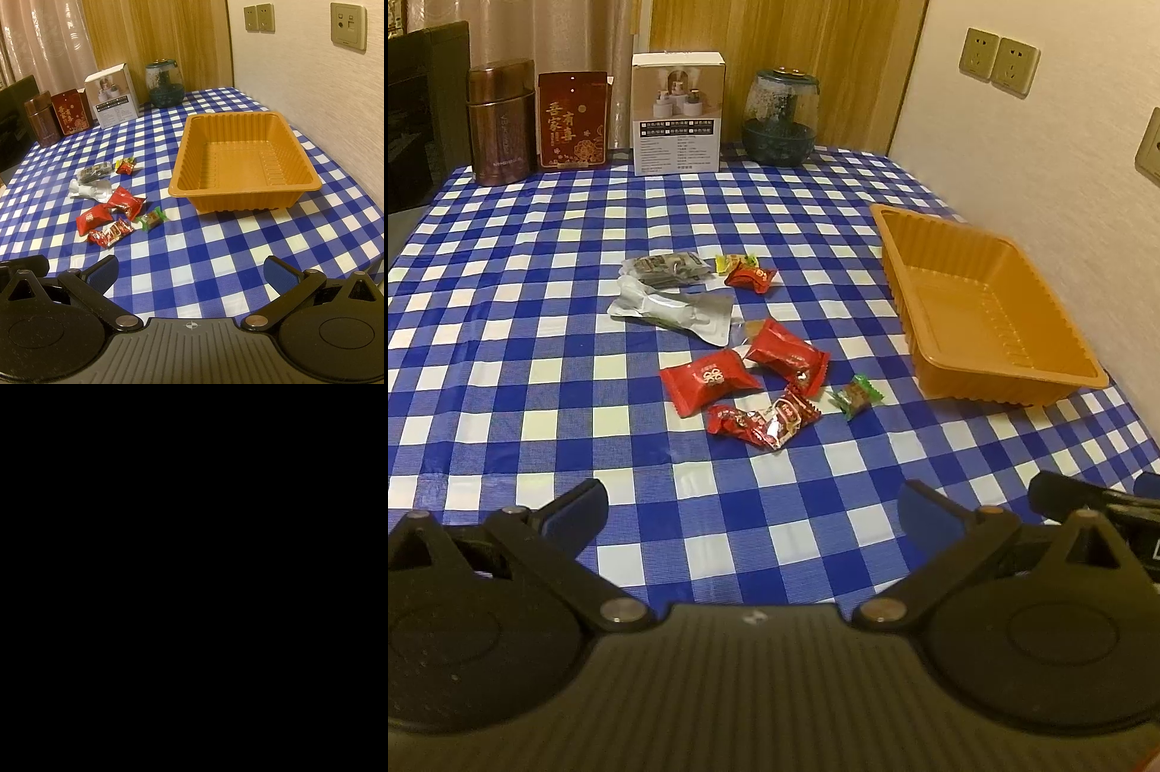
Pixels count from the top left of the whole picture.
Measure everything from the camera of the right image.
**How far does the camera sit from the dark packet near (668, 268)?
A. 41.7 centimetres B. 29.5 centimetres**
A

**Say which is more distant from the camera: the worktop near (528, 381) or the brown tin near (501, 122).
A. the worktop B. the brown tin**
B

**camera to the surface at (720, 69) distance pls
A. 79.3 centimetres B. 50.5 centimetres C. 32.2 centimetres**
B

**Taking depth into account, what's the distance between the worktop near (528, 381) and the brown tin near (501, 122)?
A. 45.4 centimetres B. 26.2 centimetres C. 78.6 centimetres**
A

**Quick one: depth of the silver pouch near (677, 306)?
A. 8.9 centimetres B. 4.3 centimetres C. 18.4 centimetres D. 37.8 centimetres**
D

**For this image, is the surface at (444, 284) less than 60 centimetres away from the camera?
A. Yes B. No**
A

